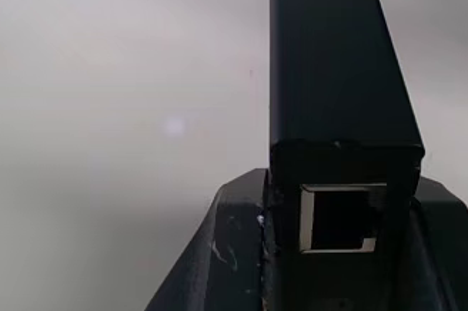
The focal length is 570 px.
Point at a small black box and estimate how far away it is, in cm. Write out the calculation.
Position in the image: (347, 149)
Opposite edges: (270, 174), (417, 176)
Size in pixels = sqrt((417 - 270)^2 + (176 - 174)^2) = 147 px
Physical size ≈ 1.9 cm
Distance = focal length * physical size / size in pixels = 570 * 1.9 / 147 = 7.4 cm
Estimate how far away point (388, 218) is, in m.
0.08
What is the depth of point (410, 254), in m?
0.08
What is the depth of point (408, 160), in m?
0.07
